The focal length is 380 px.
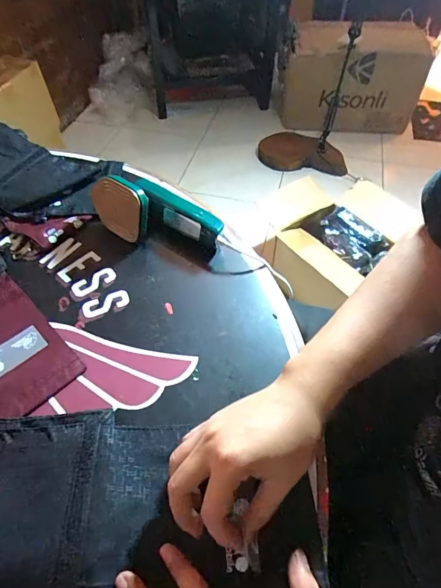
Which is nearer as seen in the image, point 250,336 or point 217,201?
point 250,336

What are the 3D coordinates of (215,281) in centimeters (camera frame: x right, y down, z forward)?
(-0.6, -1.7, 49.7)

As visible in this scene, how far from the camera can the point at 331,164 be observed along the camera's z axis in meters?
1.546

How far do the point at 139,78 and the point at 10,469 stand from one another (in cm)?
214.2

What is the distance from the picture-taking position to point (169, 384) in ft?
1.345

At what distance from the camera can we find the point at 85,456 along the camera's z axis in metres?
0.345

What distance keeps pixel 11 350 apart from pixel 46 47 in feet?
6.691

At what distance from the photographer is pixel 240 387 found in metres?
0.404

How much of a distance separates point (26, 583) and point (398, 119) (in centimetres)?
194.0

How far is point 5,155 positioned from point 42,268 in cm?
22.2

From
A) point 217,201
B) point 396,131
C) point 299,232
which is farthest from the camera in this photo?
point 396,131

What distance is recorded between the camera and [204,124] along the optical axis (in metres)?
1.829

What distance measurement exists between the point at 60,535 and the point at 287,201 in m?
1.371

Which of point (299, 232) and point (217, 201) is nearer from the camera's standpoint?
point (299, 232)

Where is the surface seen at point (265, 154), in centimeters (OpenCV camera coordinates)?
(18.8, -57.9, 157.4)

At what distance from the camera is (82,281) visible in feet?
1.643

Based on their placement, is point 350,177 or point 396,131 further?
point 396,131

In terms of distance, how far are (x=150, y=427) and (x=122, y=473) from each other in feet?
0.156

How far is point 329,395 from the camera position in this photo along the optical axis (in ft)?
1.052

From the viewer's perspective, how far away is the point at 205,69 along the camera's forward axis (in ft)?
5.950

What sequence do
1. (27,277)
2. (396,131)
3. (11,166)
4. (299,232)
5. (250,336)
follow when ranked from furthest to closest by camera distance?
(396,131) > (299,232) > (11,166) > (27,277) > (250,336)

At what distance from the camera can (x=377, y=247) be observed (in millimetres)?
1017

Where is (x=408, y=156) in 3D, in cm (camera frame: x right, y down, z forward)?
(83.1, -61.1, 167.4)
